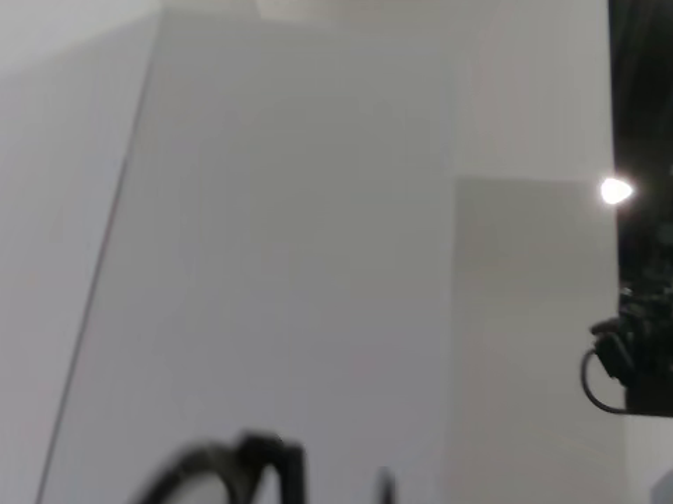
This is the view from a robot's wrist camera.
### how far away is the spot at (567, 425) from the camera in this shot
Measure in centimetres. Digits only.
191.6

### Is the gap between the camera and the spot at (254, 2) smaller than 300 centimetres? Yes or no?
Yes.

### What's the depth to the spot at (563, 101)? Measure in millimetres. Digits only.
2308

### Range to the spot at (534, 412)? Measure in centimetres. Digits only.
192.9

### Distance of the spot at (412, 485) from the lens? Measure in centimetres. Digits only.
85.8

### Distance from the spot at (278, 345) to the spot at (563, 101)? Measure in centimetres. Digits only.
163.0

